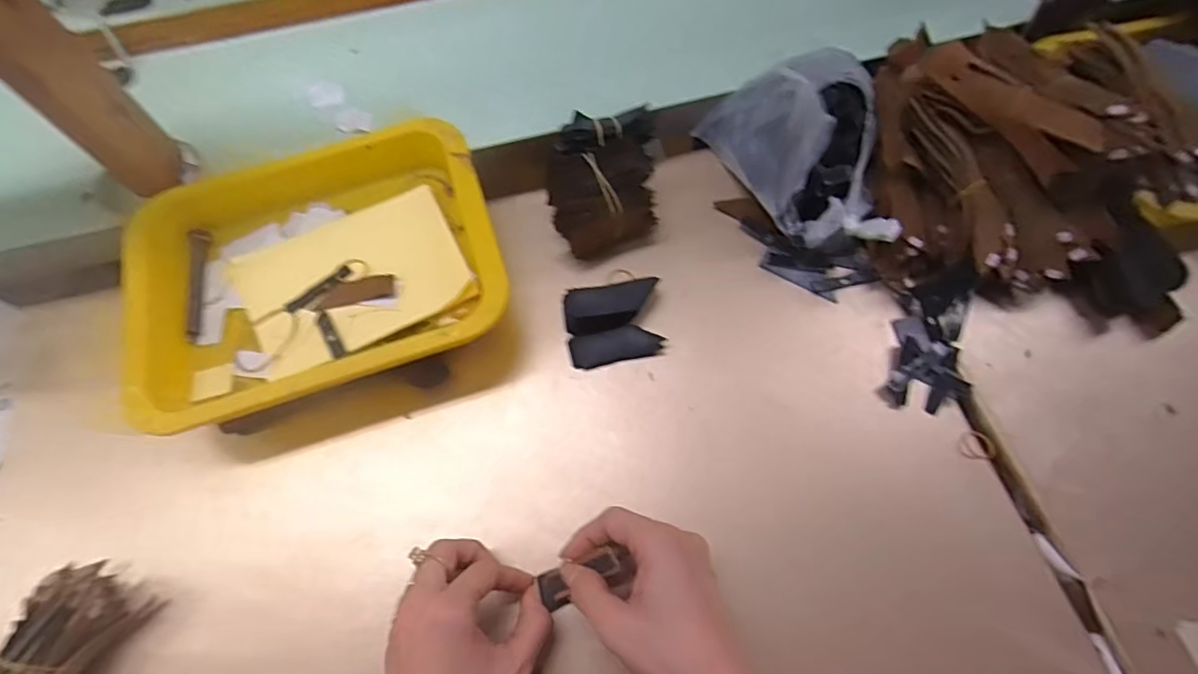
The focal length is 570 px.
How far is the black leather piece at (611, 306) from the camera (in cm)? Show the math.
Edge pixels: (562, 303), (655, 288)
Real size ≈ 7.2 cm
Size in pixels = √((655 − 562)² + (303 − 288)²) = 94 px
Distance = focal length × real size ÷ size in pixels = 570 × 7.2 ÷ 94 = 43.7 cm
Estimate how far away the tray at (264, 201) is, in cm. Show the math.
Edge pixels: (122, 332), (491, 219)
Real size ≈ 28.7 cm
Size in pixels = √((491 − 122)² + (332 − 219)²) = 386 px
Distance = focal length × real size ÷ size in pixels = 570 × 28.7 ÷ 386 = 42.4 cm
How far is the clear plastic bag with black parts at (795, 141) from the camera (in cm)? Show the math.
Edge pixels: (779, 62), (816, 247)
Real size ≈ 14.8 cm
Size in pixels = √((816 − 779)² + (247 − 62)²) = 189 px
Distance = focal length × real size ÷ size in pixels = 570 × 14.8 ÷ 189 = 44.6 cm
